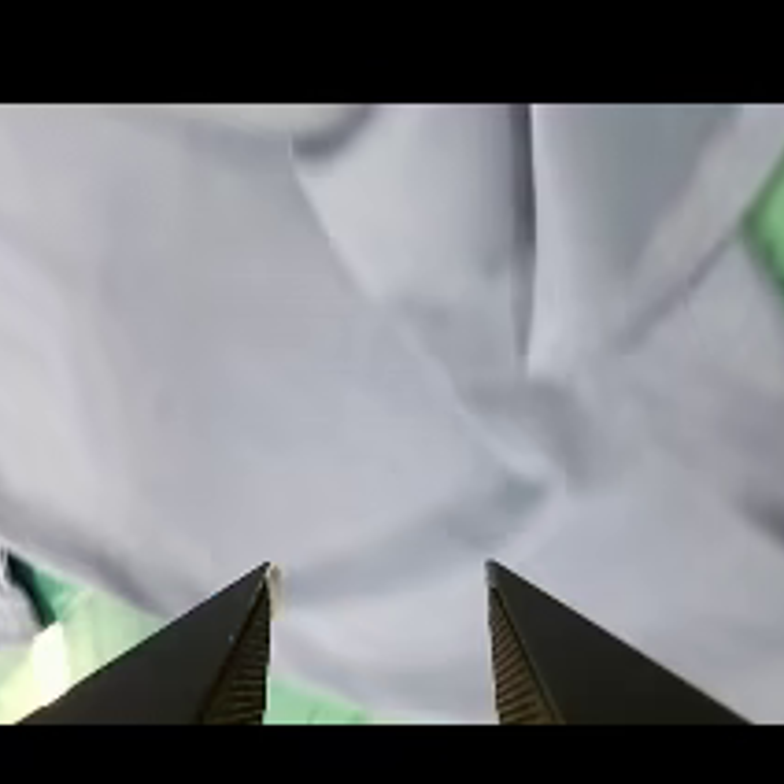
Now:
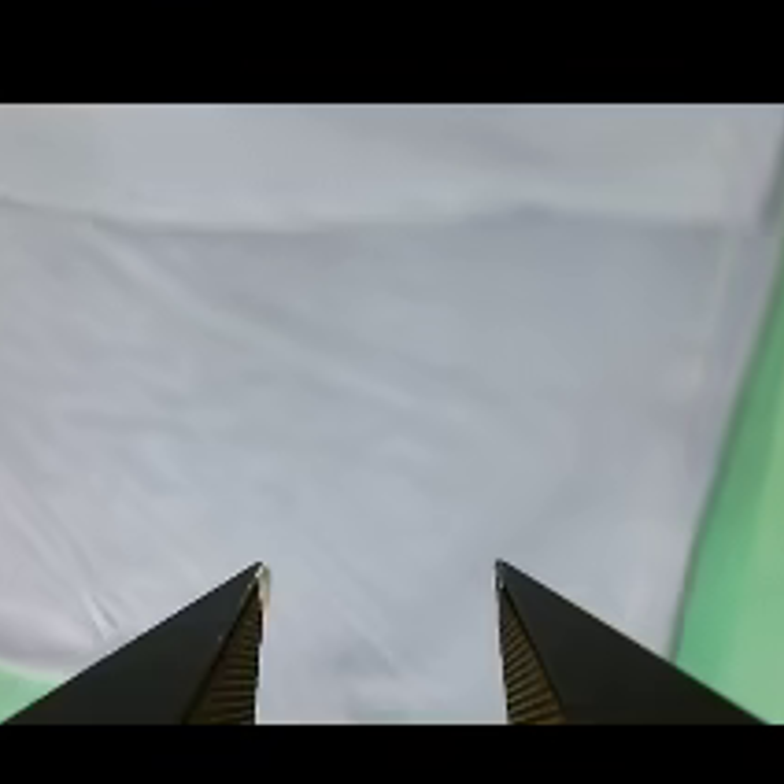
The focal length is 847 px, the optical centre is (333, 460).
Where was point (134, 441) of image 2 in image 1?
[299, 503]
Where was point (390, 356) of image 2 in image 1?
[563, 443]
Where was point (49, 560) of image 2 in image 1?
hidden
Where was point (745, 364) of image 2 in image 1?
out of view
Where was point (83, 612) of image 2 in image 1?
hidden
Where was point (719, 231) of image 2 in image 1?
out of view
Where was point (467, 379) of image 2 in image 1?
[648, 473]
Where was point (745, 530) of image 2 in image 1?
out of view
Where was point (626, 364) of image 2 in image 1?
out of view
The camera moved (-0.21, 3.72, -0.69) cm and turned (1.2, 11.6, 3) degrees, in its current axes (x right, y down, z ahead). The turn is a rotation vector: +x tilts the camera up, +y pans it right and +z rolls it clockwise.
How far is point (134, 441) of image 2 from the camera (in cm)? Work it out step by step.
Same point in image 1: (299, 503)
Lens distortion: small
With the camera's turn undone = (299, 503) rotated by (-1.2, -11.6, -3) degrees = (126, 529)
Parallax in y = 529 - 441 = 88 px
Pixels from centre = 529 - 460 = 69 px
Depth = (focal length · move down - pixels from centre · move ahead) / parallax = (847 · 3.72 - 69 · (-0.69)) / 88 = (3150.84 - (-47.61)) / 88 = 3198.45 / 88 = 36.3 cm
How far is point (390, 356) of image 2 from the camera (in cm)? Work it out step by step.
Same point in image 1: (563, 443)
Lens distortion: small
With the camera's turn undone = (563, 443) rotated by (-1.2, -11.6, -3) degrees = (386, 454)
Parallax in y = 454 - 356 = 98 px
Pixels from centre = 454 - 460 = -6 px
Depth = (focal length · move down - pixels from centre · move ahead) / parallax = (847 · 3.72 - (-6) · (-0.69)) / 98 = (3150.84 - 4.14) / 98 = 3146.7 / 98 = 32.1 cm
